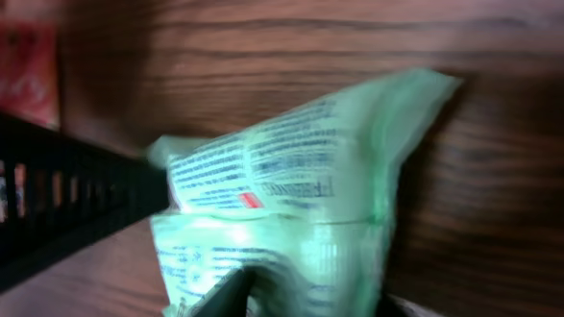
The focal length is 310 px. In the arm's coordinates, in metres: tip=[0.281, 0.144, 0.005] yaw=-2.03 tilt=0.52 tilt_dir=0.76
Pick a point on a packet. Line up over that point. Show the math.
Packet: pixel (284, 185)
Going straight down, the gripper lands at: (304, 286)
Gap right in the image ≈ -0.002 m
Gap up in the image ≈ 0.034 m
Image right, in the arm's axes = (cos(yaw), sin(yaw)) = (cos(-2.03), sin(-2.03)) = (-0.443, -0.896)
Image up, in the arm's axes = (-sin(yaw), cos(yaw)) = (0.896, -0.443)
Move = gap right * image right + gap up * image up = -0.002 * (-0.443, -0.896) + 0.034 * (0.896, -0.443) = (0.031, -0.013) m
Goal = tip + move = (0.281, 0.144) + (0.031, -0.013) = (0.312, 0.131) m
Distance to move = sqrt(0.031^2 + (-0.013)^2) = 0.034 m
Lined up to begin with (within 0.02 m)? 0.034 >= 0.02, so no
